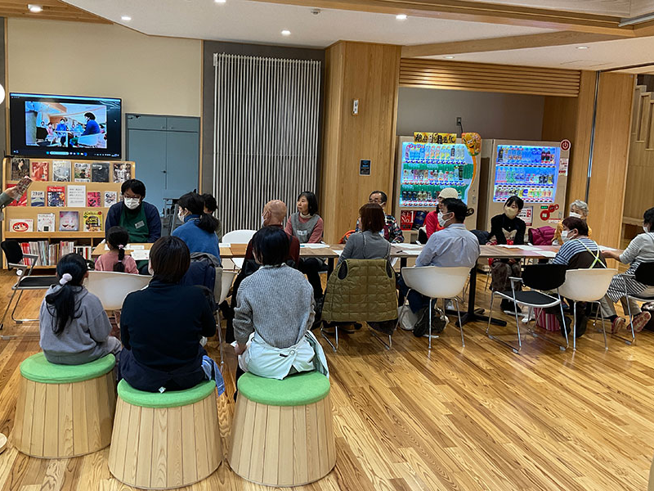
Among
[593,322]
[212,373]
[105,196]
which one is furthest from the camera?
[105,196]

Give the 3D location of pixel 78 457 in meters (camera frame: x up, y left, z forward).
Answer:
(-1.09, 1.28, 3.16)

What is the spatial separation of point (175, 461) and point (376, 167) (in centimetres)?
568

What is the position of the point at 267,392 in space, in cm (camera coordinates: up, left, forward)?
(-70, 28, 295)

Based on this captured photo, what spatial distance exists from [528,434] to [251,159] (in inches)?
216

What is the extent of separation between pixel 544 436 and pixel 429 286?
5.88 ft

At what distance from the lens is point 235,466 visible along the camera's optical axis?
307cm

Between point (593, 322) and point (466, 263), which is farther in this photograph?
point (593, 322)

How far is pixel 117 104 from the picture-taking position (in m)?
7.61

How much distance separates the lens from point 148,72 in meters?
7.78

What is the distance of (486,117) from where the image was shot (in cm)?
950

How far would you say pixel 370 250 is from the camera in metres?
4.94

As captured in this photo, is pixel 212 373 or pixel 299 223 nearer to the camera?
pixel 212 373

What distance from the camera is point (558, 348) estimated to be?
543 cm

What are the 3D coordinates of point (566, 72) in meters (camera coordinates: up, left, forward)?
(2.40, -3.33, 8.62)

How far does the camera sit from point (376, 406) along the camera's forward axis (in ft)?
13.2

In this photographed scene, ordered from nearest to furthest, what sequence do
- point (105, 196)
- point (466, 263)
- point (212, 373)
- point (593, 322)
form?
point (212, 373), point (466, 263), point (593, 322), point (105, 196)

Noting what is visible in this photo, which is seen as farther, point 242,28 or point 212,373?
point 242,28

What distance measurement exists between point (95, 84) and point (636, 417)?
6.83 meters

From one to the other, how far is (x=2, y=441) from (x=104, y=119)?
17.0ft

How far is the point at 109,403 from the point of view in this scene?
3251 millimetres

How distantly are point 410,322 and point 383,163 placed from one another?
2.91m

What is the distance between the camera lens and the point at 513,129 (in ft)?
31.7
